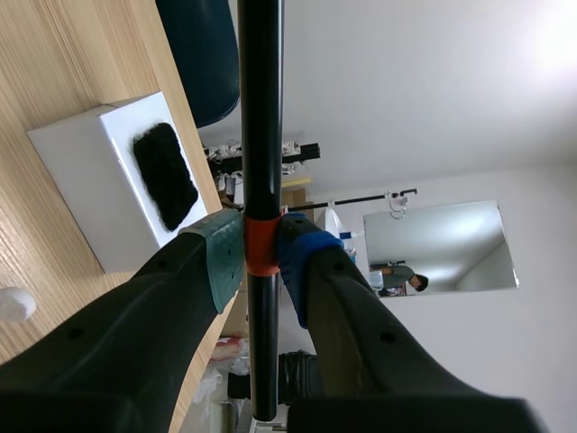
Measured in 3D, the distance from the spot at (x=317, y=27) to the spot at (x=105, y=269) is 1.34 metres.
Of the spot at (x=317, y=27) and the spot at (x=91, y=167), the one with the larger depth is the spot at (x=317, y=27).
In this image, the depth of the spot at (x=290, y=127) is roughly 2.00 metres.
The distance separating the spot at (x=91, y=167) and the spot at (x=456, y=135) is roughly 2.18 metres.
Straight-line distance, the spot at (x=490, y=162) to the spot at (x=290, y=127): 1.46 metres.
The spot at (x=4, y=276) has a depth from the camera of 0.27 metres.
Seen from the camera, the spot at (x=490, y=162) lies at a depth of 2.43 metres.
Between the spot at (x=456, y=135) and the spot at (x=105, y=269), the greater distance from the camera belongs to the spot at (x=456, y=135).
